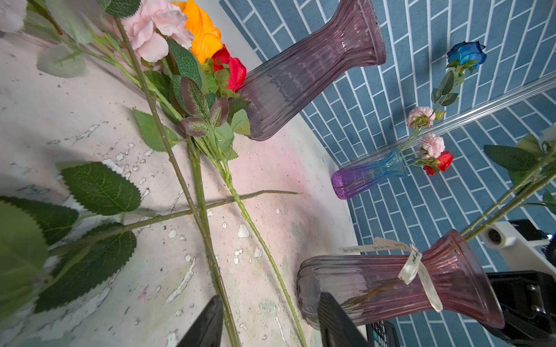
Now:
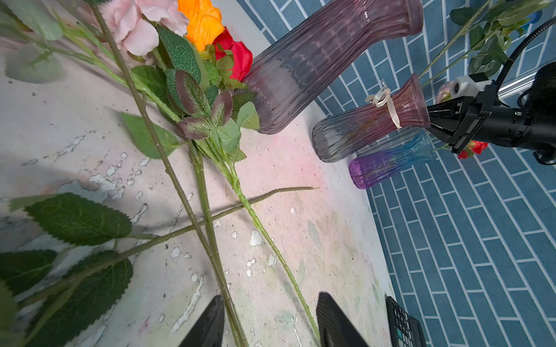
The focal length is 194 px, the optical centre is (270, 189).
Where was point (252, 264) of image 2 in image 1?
[239, 253]
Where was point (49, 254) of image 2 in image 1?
[73, 214]
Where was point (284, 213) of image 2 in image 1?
[270, 212]
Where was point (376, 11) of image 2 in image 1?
[351, 43]
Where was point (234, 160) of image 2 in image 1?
[228, 158]
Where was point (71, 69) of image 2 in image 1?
[90, 68]
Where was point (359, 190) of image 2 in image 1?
[340, 201]
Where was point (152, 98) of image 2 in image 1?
[160, 98]
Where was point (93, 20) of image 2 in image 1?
[114, 30]
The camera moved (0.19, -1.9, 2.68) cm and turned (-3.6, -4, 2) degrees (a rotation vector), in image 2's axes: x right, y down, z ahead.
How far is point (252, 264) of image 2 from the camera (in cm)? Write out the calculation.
Match in image 1: (239, 253)
Lens distortion: small
With the camera's turn undone = (239, 253) rotated by (3.6, 4, -2) degrees = (255, 240)
Shift in y = 240 - 264 = -24 px
Pixels from centre = 240 - 189 = 51 px
Depth = (focal length · move down - pixels from centre · move ahead) / shift = (194 · (-1.9) - 51 · 2.68) / (-24) = (-368.6 - 136.68) / (-24) = -505.28 / (-24) = 21.1 cm
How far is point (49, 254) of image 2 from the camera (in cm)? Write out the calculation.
Match in image 1: (73, 214)
Lens distortion: small
With the camera's turn undone = (73, 214) rotated by (3.6, 4, -2) degrees = (101, 207)
Shift in x = 101 - 49 = 52 px
Pixels from centre = 101 - 270 = -169 px
Depth = (focal length · move right - pixels from centre · move ahead) / shift = (194 · 0.19 - (-169) · 2.68) / 52 = (36.86 - (-452.92)) / 52 = 489.78 / 52 = 9.4 cm
